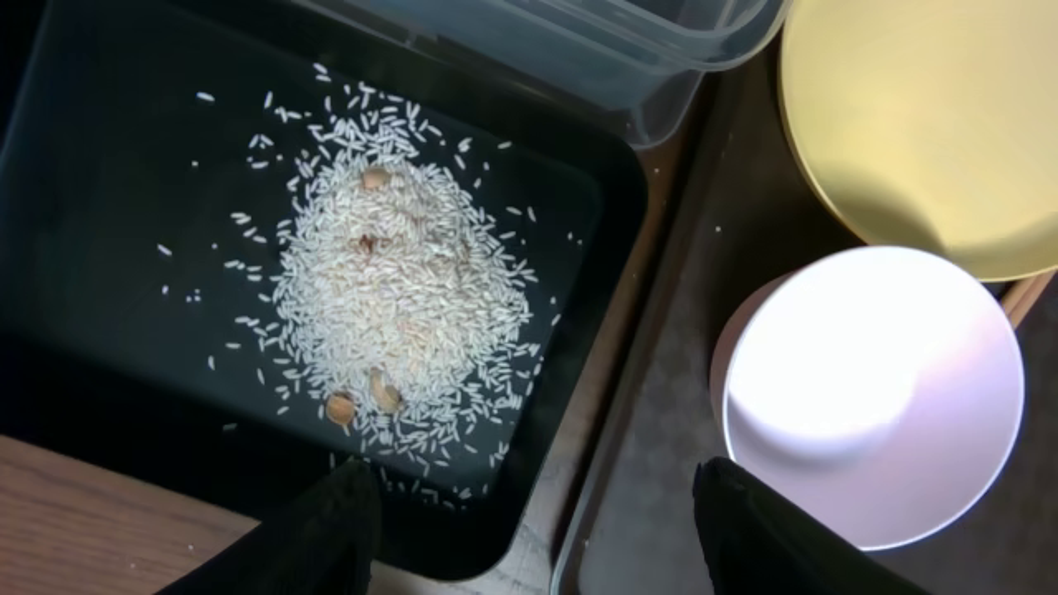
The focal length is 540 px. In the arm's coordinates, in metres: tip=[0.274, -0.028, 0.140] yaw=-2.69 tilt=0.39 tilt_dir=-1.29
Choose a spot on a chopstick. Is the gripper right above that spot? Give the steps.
Chopstick: pixel (1027, 290)
Where the gripper would land: (508, 350)
Gap right in the picture: about 0.244 m
Gap up in the picture: about 0.028 m
Picture right, in the arm's axes = (cos(yaw), sin(yaw)) = (cos(-2.69), sin(-2.69)) = (-0.900, -0.436)
Picture up, in the arm's axes = (-sin(yaw), cos(yaw)) = (0.436, -0.900)
Move = gap right * picture right + gap up * picture up = 0.244 * (-0.900, -0.436) + 0.028 * (0.436, -0.900) = (-0.207, -0.132) m
Goal = tip + move = (0.274, -0.028) + (-0.207, -0.132) = (0.067, -0.160) m
Distance to move = sqrt((-0.207)^2 + (-0.132)^2) = 0.246 m
Lined up (within 0.02 m)? 0.246 >= 0.02, so no
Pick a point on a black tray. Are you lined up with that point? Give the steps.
Black tray: pixel (116, 399)
Where the gripper would land: (508, 350)
Gap right in the picture: about -0.175 m
Gap up in the picture: about -0.022 m
Picture right, in the arm's axes = (cos(yaw), sin(yaw)) = (cos(-2.69), sin(-2.69)) = (-0.900, -0.436)
Picture up, in the arm's axes = (-sin(yaw), cos(yaw)) = (0.436, -0.900)
Move = gap right * picture right + gap up * picture up = -0.175 * (-0.900, -0.436) + (-0.022) * (0.436, -0.900) = (0.148, 0.096) m
Goal = tip + move = (0.274, -0.028) + (0.148, 0.096) = (0.422, 0.068) m
Distance to move = sqrt(0.148^2 + 0.096^2) = 0.176 m
Lined up (within 0.02 m)? 0.176 >= 0.02, so no
